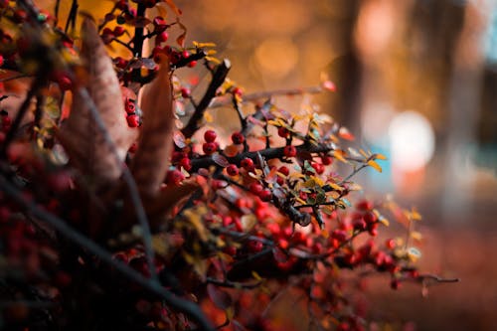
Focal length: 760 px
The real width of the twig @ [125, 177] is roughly 0.3 cm.
